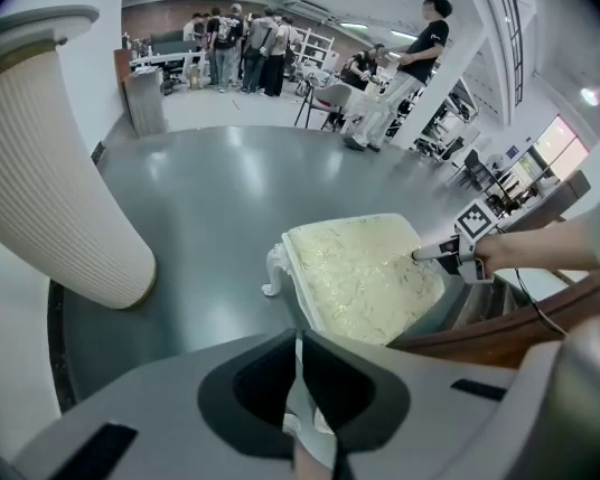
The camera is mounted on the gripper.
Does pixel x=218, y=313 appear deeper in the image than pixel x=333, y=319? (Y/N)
Y
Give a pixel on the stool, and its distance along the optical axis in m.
x=357, y=272, 0.288 m
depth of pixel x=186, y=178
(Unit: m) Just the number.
0.785
